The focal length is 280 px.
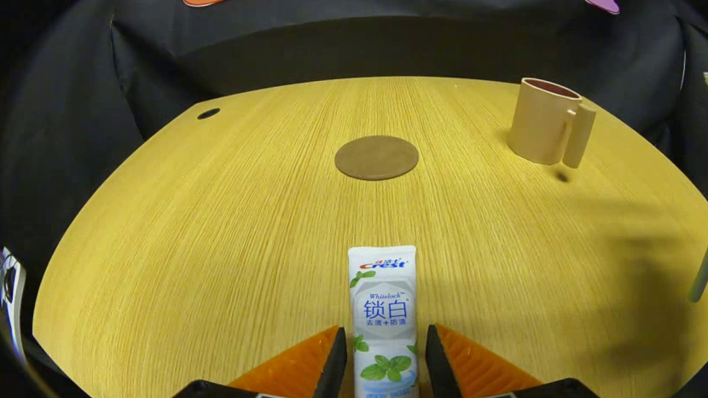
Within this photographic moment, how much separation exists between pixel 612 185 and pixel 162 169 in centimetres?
60.2

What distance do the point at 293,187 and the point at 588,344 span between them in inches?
11.07

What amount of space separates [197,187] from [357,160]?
7.29 inches

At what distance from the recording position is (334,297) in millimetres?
160

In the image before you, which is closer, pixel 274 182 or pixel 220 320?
pixel 220 320

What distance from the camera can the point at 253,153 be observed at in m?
0.322

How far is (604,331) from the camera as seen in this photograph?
0.103 metres

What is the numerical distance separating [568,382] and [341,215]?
19.5 cm

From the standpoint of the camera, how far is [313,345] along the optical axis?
0.113m

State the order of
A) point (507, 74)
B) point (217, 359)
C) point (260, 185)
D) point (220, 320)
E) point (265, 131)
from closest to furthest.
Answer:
1. point (217, 359)
2. point (220, 320)
3. point (260, 185)
4. point (265, 131)
5. point (507, 74)

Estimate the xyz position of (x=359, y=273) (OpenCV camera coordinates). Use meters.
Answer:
(0.002, 0.043, 0.133)

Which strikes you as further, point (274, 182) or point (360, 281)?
point (274, 182)

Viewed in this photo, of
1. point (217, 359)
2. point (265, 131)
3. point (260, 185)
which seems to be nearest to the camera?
point (217, 359)

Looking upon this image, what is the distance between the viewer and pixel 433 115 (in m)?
0.369

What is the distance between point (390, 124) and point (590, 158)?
0.922 ft

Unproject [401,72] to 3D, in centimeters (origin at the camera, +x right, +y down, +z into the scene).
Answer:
(9.9, -33.7, 56.9)

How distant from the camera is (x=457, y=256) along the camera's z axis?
0.175m

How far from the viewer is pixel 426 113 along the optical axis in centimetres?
37.6

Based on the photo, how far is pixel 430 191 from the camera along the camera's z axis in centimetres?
23.3

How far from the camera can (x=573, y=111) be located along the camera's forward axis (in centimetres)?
20.0

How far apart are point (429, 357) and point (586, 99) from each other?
31.90 inches

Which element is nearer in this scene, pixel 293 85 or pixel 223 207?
pixel 223 207

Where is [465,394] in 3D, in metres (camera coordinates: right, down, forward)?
(0.036, 0.076, 0.065)
